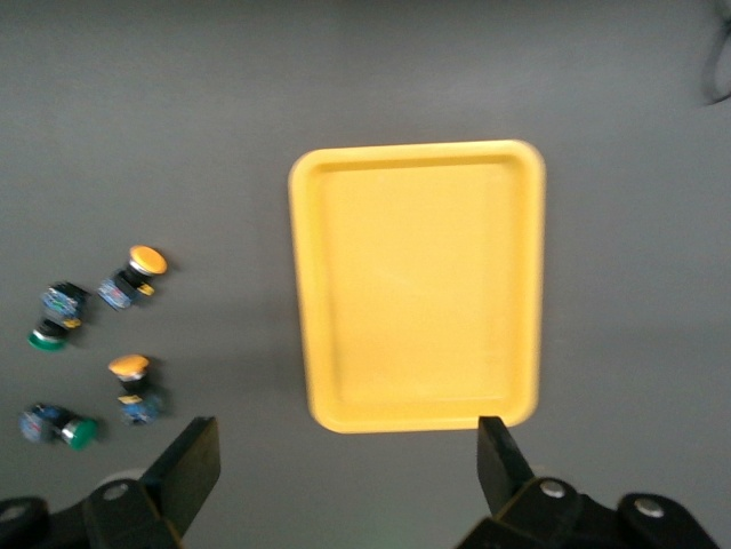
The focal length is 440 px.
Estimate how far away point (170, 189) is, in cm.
50.4
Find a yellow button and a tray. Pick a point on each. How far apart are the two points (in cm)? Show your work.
Yellow button: at (149, 257), depth ≈ 50.3 cm
Tray: at (419, 237), depth ≈ 50.4 cm
Difference in the image plane ≈ 31.0 cm
Depth difference = 50.4 − 50.3 = 0.1 cm
Distance = √(difference in the image plane² + depth difference²) = √(31.0² + 0.1²) = 31.0 cm
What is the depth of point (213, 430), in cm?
15.3
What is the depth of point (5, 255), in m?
0.529
